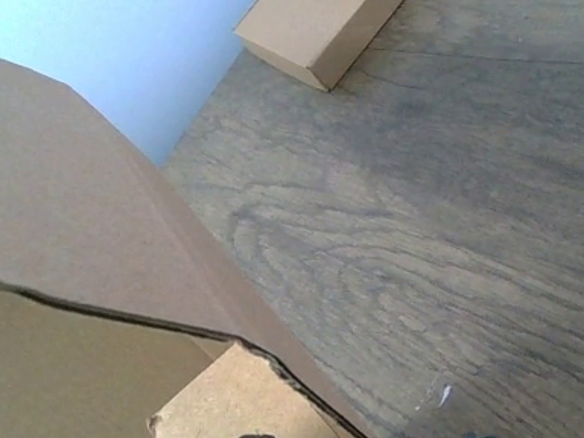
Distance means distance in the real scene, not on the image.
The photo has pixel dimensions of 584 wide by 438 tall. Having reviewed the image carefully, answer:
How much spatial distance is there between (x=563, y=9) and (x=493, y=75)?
6.2 centimetres

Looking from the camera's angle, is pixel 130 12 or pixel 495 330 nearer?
pixel 495 330

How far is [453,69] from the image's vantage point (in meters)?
0.437

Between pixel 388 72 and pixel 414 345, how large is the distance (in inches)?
9.94

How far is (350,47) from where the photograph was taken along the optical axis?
531 millimetres

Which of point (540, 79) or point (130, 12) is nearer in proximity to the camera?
point (540, 79)

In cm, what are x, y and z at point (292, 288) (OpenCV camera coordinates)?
(0.1, 5.1, 43.7)

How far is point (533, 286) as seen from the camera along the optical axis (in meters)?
0.299

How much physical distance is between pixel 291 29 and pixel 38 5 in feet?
0.937

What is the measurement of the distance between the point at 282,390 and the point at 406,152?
33.7 cm

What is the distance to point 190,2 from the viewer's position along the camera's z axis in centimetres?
75.3

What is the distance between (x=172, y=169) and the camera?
27.24 inches

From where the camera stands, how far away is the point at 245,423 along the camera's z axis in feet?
0.350

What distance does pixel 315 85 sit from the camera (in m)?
0.554

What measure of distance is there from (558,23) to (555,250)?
0.174m

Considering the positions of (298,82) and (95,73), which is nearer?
(298,82)

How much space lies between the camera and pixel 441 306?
13.17 inches

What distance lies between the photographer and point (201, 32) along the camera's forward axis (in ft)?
2.521

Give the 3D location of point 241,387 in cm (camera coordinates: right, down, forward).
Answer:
(-1.0, 3.2, 11.3)

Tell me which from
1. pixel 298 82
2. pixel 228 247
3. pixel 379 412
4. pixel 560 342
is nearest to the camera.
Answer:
pixel 560 342

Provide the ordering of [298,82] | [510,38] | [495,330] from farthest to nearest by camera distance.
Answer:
[298,82] > [510,38] > [495,330]

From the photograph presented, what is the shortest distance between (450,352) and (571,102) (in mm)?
167

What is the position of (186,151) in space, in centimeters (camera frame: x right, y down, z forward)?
(-11.7, -7.5, 69.3)
